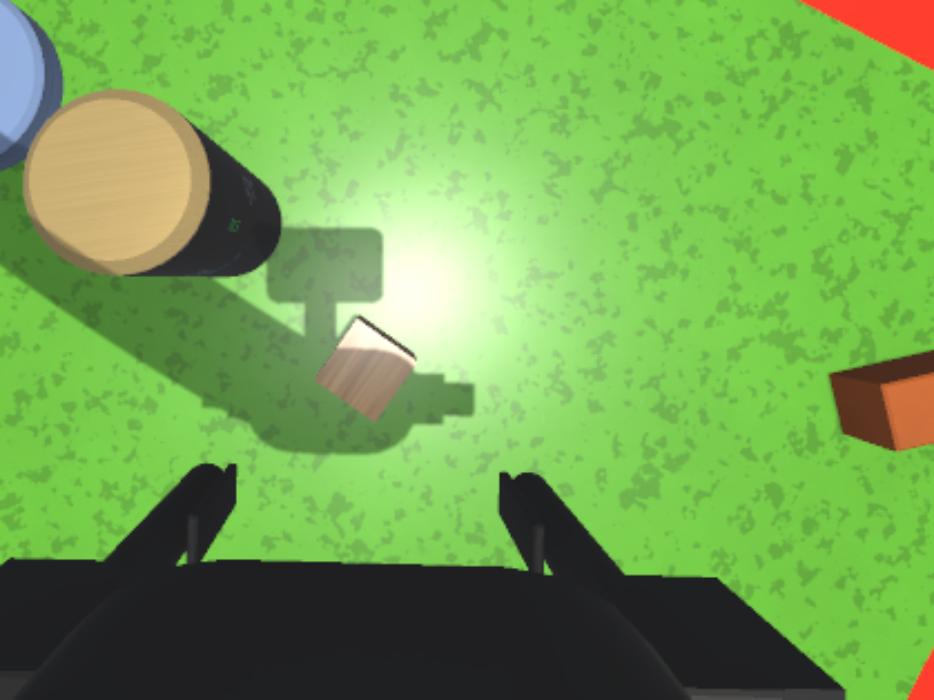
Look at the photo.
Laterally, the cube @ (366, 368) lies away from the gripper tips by 2 mm to the left.
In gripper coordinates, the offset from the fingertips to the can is 62 mm to the left, 80 mm up and 4 mm forward.
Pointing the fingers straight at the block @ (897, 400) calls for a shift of 233 mm to the right and 3 mm up.
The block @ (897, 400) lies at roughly 267 mm from the camera.
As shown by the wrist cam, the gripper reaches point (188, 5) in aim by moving up.
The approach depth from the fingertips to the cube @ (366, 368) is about 105 mm.
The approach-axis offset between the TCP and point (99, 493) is 139 mm.
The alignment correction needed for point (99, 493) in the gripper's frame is 135 mm to the left and 50 mm down.
